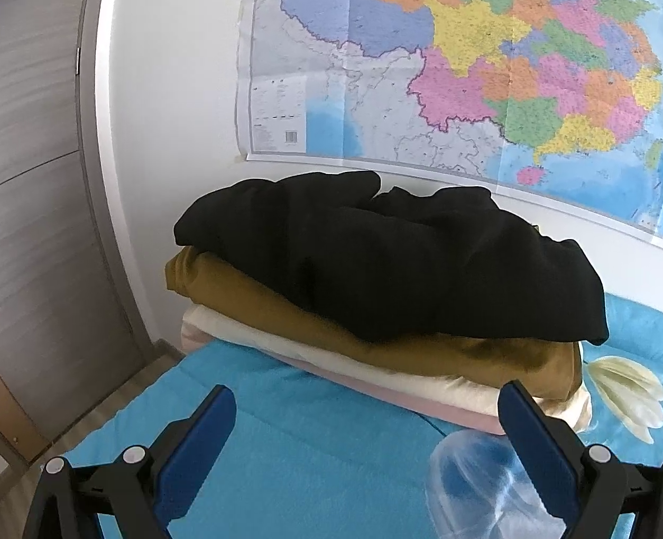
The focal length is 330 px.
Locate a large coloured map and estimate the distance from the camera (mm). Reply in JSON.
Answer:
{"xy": [497, 52], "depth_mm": 305}

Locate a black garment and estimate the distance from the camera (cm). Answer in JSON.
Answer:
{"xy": [391, 258], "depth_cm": 20.0}

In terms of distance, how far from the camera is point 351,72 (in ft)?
1.39

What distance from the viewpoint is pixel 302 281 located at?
22.1cm

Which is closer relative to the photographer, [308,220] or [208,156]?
[308,220]

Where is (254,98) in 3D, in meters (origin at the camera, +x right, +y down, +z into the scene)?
(-0.147, -0.314, 0.527)

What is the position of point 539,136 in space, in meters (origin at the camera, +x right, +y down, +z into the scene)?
(0.256, -0.173, 0.322)

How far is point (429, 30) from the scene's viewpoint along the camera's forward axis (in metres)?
0.34

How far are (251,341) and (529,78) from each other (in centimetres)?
44.1

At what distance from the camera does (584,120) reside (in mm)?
278

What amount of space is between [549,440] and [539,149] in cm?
39.7

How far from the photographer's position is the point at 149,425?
0.23 metres

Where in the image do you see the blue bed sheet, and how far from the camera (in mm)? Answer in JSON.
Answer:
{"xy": [312, 486], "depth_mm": 189}

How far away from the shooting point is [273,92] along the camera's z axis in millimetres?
503

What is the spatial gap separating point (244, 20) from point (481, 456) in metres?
0.74

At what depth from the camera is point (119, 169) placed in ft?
2.94

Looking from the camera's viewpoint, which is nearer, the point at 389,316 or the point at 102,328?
the point at 389,316

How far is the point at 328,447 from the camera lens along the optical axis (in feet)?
0.72

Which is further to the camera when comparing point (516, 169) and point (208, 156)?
point (208, 156)

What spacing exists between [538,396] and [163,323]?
1.27 m
